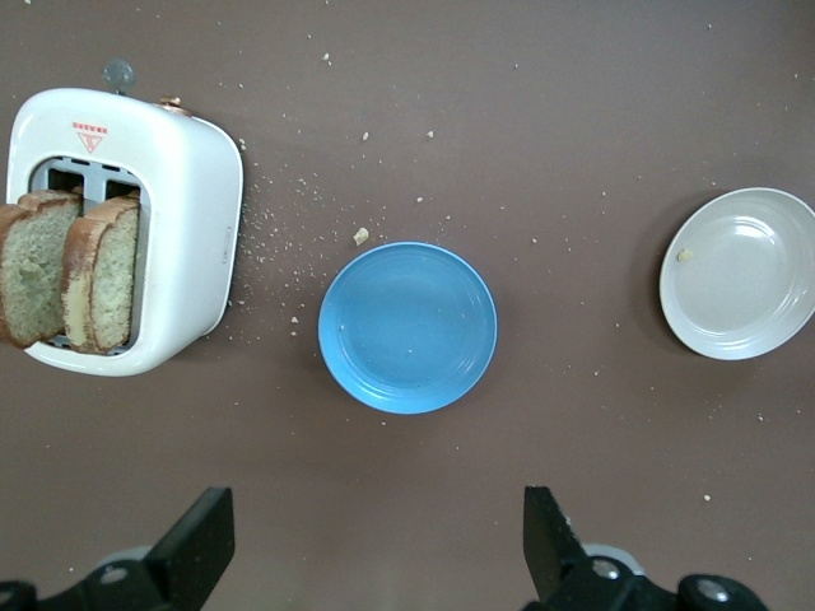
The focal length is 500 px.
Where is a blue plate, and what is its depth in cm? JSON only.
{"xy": [408, 326], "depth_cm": 57.0}
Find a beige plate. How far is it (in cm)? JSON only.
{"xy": [740, 274], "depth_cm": 57.3}
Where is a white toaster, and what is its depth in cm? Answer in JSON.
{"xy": [180, 191], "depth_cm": 37.8}
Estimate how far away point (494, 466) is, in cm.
62.5
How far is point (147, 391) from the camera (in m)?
0.576
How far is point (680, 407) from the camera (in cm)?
61.8
